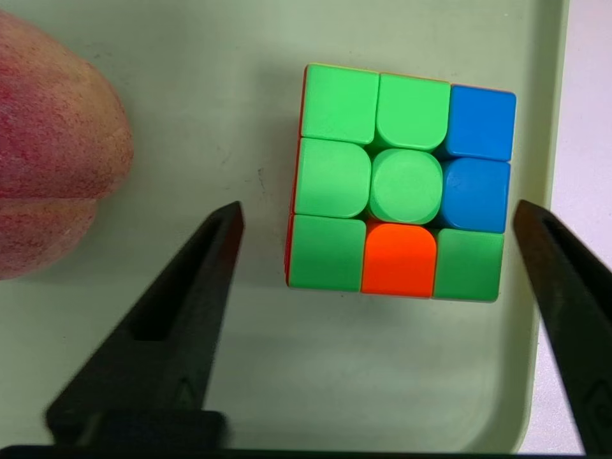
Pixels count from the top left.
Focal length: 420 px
To slide the peach to the nearest side edge of the photo, which way should it move, left or right?
Answer:
left
If this photo were cropped to just its left half, would most of the peach survive the crop?
Answer:
yes
